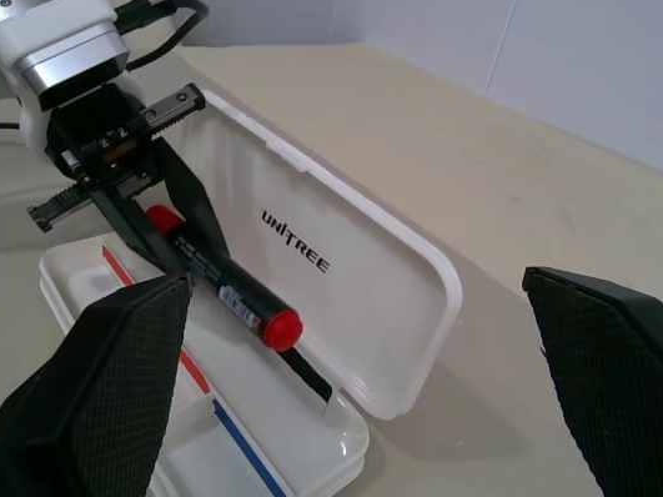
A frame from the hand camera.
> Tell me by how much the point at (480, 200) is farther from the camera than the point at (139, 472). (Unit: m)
0.410 m
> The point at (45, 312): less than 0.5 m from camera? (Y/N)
Y
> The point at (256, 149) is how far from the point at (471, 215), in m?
0.261 m
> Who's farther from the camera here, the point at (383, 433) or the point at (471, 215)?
The point at (471, 215)
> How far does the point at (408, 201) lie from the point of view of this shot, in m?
0.455 m
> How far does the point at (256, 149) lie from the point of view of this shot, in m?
0.255 m
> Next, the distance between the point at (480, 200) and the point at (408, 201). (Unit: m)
0.078 m
